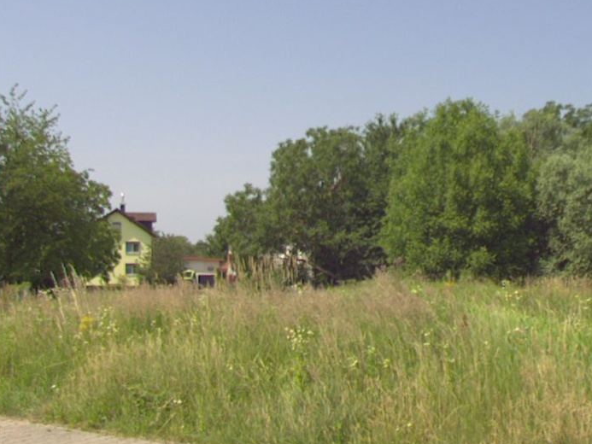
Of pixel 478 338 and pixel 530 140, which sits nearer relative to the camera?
pixel 478 338

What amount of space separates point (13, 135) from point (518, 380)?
55032mm

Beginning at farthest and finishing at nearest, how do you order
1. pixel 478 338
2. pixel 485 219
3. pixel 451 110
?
pixel 451 110 > pixel 485 219 > pixel 478 338

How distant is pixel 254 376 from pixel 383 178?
4589cm

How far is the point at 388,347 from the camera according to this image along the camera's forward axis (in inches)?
290

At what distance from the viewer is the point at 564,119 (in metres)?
58.2

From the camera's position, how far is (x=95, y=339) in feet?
30.7

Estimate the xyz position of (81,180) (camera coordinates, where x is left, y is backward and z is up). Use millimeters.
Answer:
(14630, -58489, 2718)

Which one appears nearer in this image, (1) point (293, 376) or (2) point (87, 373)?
(1) point (293, 376)

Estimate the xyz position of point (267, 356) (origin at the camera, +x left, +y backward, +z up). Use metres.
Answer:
(0.26, -7.83, -1.21)

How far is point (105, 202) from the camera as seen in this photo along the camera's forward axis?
68.6 m

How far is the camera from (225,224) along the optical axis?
62.2 metres

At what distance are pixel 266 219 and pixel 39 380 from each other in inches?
1818

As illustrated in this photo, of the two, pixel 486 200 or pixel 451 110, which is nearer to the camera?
pixel 486 200

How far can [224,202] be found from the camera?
187ft

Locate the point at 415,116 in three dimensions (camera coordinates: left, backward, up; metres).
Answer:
(-7.41, -53.04, 6.33)

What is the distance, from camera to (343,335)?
7.41 meters

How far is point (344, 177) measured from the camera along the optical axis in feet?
195

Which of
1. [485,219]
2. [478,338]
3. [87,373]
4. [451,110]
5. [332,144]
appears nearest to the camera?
[478,338]

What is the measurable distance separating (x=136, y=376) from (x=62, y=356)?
132 cm

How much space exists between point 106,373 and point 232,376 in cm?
146

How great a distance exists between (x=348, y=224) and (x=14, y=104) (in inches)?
952

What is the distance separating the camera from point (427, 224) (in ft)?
146
